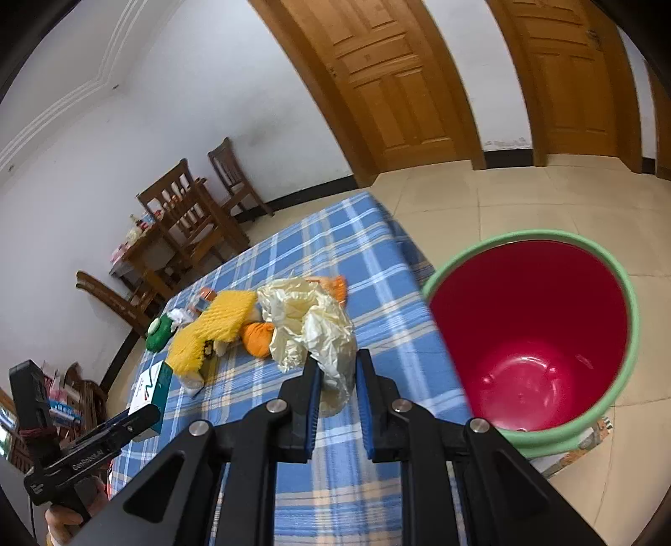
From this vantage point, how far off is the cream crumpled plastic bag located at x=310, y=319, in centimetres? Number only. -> 11.5
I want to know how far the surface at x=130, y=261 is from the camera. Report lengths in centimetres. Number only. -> 118.6
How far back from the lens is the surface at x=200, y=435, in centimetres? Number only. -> 6.1
